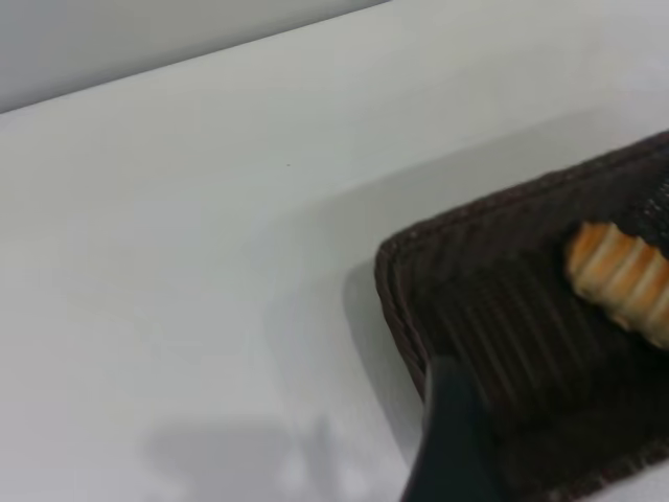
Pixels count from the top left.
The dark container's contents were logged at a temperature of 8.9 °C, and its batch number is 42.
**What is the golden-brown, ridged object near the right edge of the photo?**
It looks like a piece of bread or pastry.

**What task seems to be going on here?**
Possibly picking up or placing food in a container.

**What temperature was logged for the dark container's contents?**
8.9 °C

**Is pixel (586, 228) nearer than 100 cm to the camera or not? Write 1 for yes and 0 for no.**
1

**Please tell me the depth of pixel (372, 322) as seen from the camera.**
50.9 cm.

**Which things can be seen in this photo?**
A dark woven basket, a ridged golden-brown item that looks like bread, a white surface, and a blurry dark shape at the bottom that may be part of a gripper.

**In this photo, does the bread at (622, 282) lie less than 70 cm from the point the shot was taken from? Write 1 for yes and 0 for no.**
1

